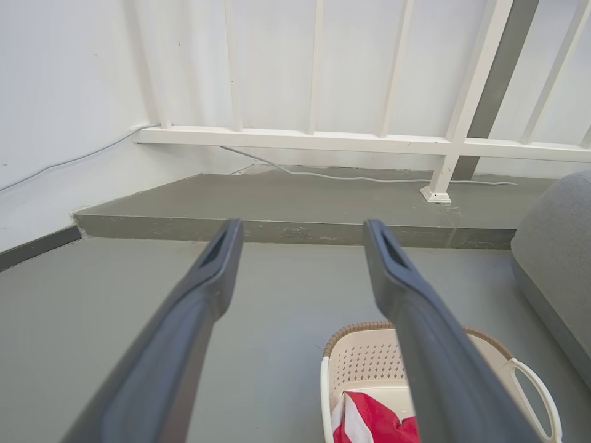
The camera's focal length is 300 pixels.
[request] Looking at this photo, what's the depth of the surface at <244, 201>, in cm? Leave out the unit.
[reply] 86.6
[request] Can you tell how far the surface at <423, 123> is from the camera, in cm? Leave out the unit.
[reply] 103.1
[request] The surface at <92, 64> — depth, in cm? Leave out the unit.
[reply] 63.9
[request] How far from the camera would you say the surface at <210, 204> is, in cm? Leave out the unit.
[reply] 84.3
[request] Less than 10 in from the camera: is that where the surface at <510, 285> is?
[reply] no
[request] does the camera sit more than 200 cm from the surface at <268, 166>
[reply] no
